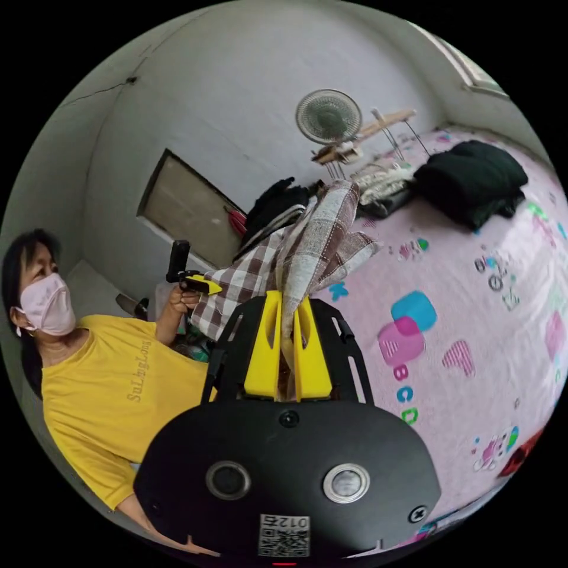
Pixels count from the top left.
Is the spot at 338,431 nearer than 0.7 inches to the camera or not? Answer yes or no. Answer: No.
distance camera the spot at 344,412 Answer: About 1.7 inches.
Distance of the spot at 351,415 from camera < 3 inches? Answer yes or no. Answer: Yes.
